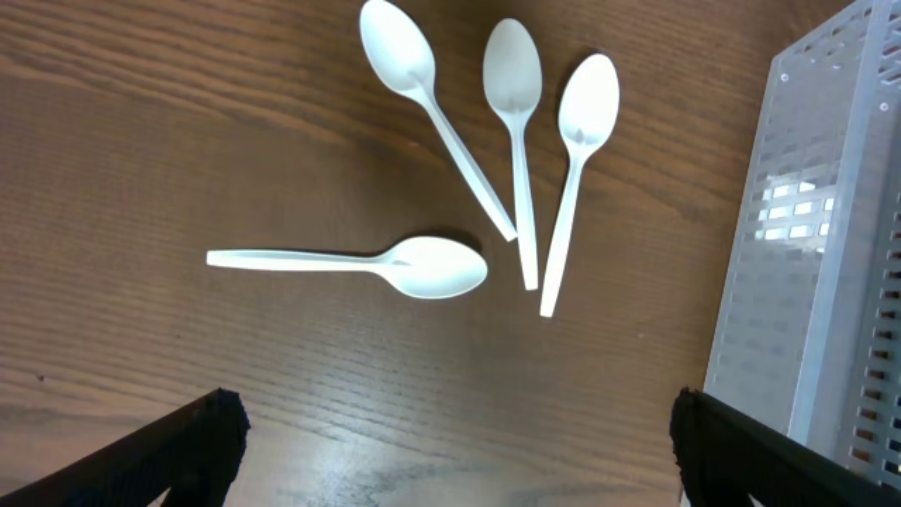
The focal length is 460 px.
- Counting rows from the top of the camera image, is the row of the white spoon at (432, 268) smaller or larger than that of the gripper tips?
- smaller
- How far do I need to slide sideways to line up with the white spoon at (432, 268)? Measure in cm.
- left: 1.3 centimeters
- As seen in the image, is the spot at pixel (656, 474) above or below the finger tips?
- below
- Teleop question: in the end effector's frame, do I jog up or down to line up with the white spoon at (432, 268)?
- down
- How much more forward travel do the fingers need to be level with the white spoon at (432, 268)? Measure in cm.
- 17.7 centimeters
